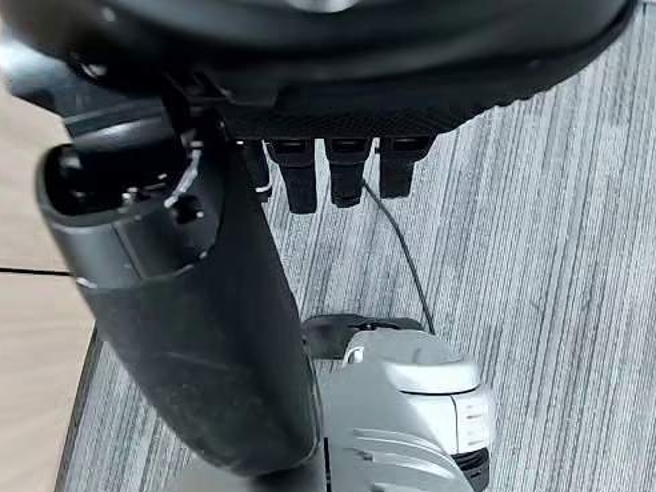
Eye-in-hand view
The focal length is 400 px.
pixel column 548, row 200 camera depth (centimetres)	56.0
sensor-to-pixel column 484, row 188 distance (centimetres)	56.9
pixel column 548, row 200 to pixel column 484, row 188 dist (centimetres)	8.4
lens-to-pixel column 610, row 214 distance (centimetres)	55.0
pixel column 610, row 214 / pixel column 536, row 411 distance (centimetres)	27.7
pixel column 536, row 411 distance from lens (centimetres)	53.3
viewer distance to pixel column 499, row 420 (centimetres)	53.6
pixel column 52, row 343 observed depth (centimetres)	51.4
